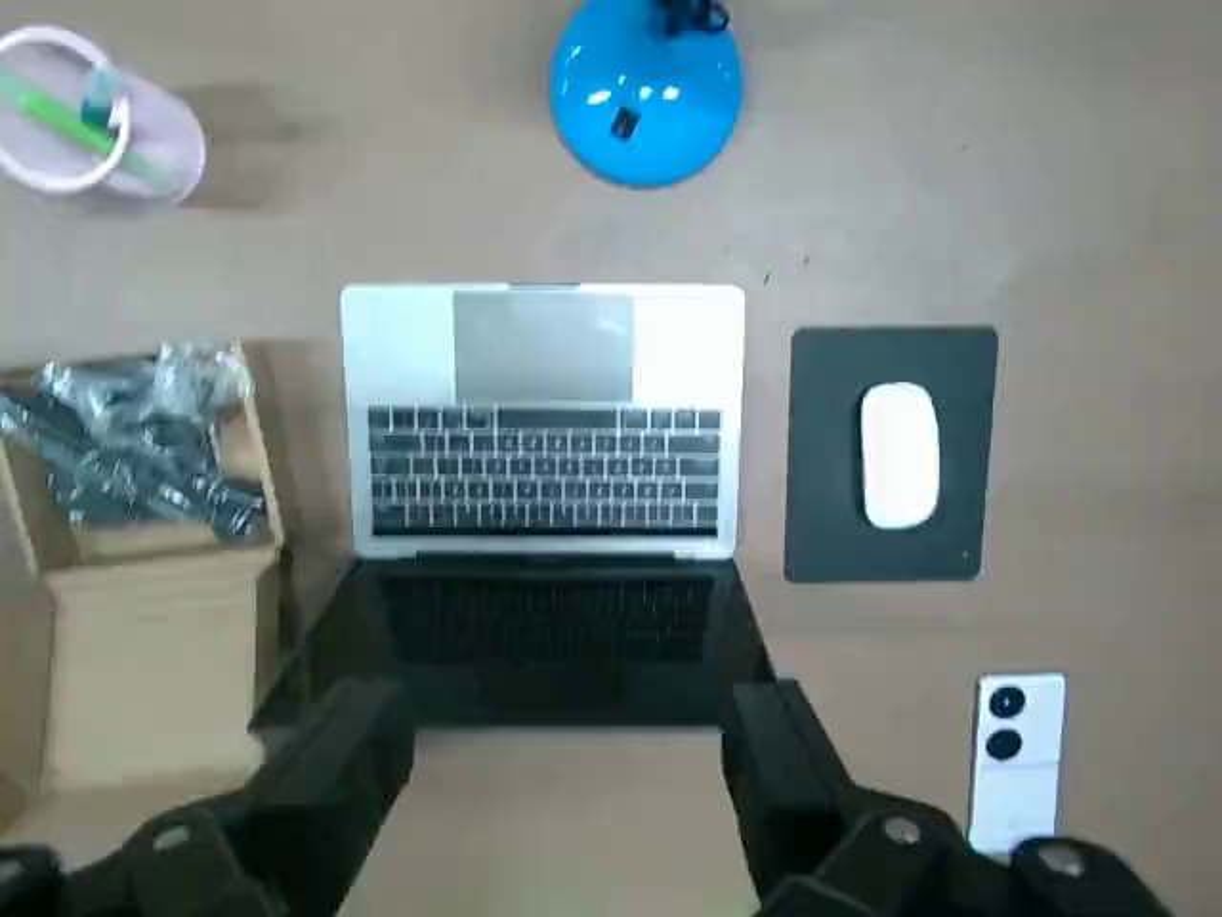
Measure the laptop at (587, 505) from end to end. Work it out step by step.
Physical size ≈ 30.4 cm
Opposite edges: (352, 505), (736, 505)
Apparent size = 736 − 352 = 384 px
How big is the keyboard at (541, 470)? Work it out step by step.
Physical size ≈ 27.3 cm
Opposite edges: (371, 471), (719, 469)
Apparent size = √((719 − 371)² + (471 − 469)²) = 348 px
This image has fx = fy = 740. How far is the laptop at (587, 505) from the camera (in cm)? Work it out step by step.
Distance = focal length × physical size / apparent size = 740 × 30.4 / 384 = 58.6 cm
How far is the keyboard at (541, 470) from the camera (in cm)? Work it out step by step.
Distance = focal length × physical size / apparent size = 740 × 27.3 / 348 = 58.1 cm
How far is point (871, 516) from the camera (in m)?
0.580
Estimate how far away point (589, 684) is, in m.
0.436
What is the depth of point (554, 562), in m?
0.591
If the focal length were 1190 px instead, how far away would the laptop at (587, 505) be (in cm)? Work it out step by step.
Distance = focal length × physical size / apparent size = 1190 × 30.4 / 384 = 94.2 cm
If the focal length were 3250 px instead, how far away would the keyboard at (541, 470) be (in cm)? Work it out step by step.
Distance = focal length × physical size / apparent size = 3250 × 27.3 / 348 = 255.0 cm
